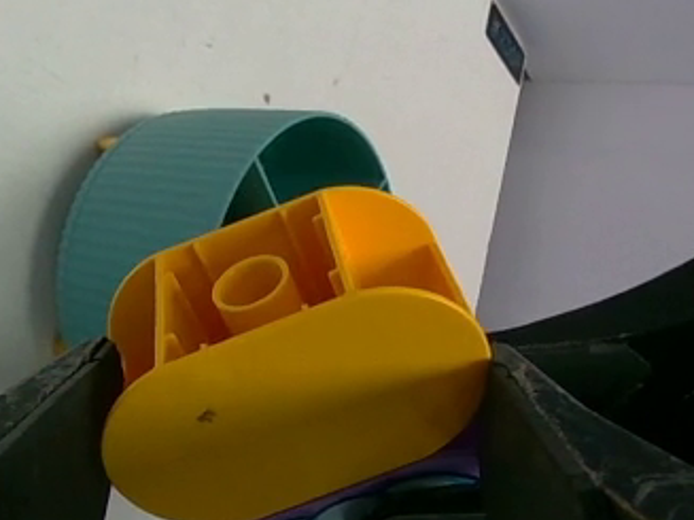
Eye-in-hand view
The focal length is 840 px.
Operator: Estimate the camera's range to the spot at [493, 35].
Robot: Roughly 74.6 cm.
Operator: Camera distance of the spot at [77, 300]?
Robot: Roughly 31.9 cm.
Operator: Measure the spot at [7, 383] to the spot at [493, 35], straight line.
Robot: Roughly 55.3 cm.
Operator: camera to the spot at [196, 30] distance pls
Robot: Roughly 40.6 cm.
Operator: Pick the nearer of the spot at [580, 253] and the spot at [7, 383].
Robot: The spot at [7, 383].
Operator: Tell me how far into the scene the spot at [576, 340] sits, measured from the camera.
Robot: Roughly 18.6 cm.
